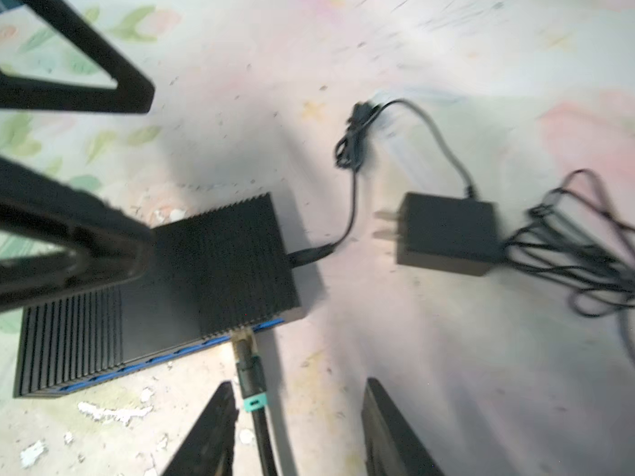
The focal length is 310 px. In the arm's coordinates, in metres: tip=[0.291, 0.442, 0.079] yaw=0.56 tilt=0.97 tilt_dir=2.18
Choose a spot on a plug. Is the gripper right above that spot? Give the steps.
Plug: pixel (249, 369)
Where the gripper would land: (303, 397)
Offset right in the picture: about -0.024 m
Offset up in the picture: about 0.012 m
Picture right, in the arm's axes = (cos(yaw), sin(yaw)) = (cos(0.56), sin(0.56)) = (0.847, 0.531)
Picture up, in the arm's axes = (-sin(yaw), cos(yaw)) = (-0.531, 0.847)
Move = offset right * picture right + offset up * picture up = -0.024 * (0.847, 0.531) + 0.012 * (-0.531, 0.847) = (-0.027, -0.003) m
New position = tip + move = (0.291, 0.442) + (-0.027, -0.003) = (0.264, 0.439) m
Distance to move = sqrt((-0.027)^2 + (-0.003)^2) = 0.027 m
Lined up (within 0.02 m)? 0.027 >= 0.02, so no
